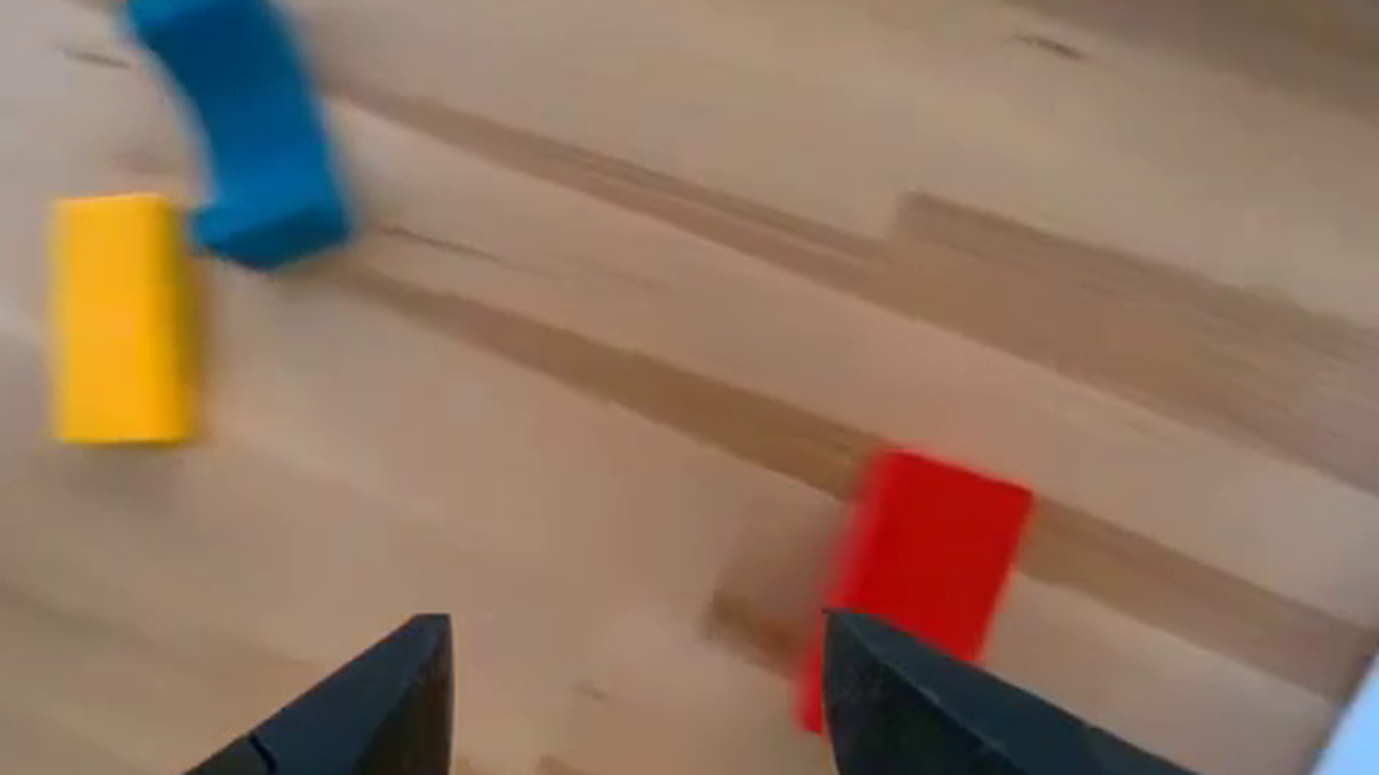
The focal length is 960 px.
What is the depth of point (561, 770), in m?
0.236
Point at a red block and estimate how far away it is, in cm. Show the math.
Location: (922, 573)
Edge pixels: (852, 526), (1005, 577)
Span in pixels = sqrt((1005 - 852)**2 + (577 - 526)**2) = 161 px
Physical span ~ 3.2 cm
Depth = focal length * physical span / span in pixels = 960 * 3.2 / 161 = 19.1 cm
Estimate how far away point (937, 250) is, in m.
0.218
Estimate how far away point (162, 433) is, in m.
0.237
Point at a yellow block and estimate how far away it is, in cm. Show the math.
Location: (124, 353)
Edge pixels: (126, 198), (126, 441)
Span in pixels = 441 - 198 = 243 px
Physical span ~ 6.1 cm
Depth = focal length * physical span / span in pixels = 960 * 6.1 / 243 = 24.1 cm
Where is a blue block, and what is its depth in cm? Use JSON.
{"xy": [203, 16], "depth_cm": 21.7}
